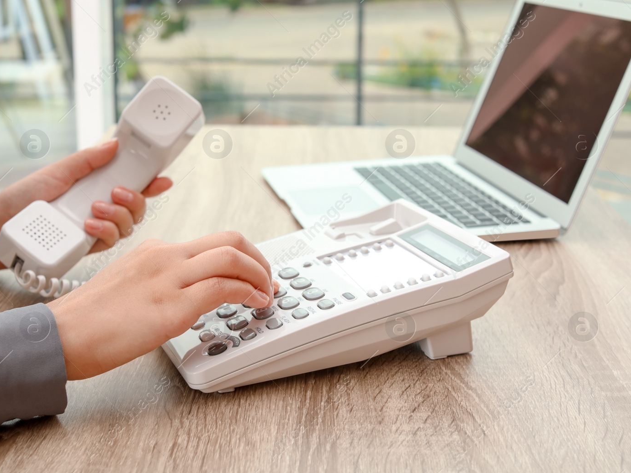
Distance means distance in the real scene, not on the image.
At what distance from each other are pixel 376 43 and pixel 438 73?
260mm

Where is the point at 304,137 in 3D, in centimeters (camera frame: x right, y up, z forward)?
(-2, 21, 128)

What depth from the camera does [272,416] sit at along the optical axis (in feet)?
1.53

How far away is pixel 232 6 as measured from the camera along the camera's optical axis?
7.06 ft

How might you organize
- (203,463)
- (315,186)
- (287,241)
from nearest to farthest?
(203,463)
(287,241)
(315,186)

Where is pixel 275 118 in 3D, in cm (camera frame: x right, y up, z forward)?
(-16, 46, 236)

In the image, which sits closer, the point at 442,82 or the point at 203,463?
the point at 203,463

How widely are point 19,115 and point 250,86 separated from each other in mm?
898

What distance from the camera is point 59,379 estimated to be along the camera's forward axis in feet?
1.51

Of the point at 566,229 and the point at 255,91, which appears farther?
the point at 255,91

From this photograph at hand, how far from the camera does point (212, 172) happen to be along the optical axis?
105 centimetres

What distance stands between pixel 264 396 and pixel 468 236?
24 cm

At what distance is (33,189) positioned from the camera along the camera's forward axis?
75cm

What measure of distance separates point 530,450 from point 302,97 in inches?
79.9

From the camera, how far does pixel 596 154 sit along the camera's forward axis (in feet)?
2.52

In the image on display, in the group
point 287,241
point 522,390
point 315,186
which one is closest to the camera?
point 522,390

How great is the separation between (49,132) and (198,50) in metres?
0.72

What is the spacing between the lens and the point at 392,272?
544 millimetres

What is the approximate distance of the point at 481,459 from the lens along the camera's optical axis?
43 cm

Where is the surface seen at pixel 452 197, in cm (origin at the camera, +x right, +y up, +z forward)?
(20, 6, 89)

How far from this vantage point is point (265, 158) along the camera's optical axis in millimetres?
1132

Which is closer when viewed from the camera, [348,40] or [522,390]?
[522,390]

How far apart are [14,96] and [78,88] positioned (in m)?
0.51
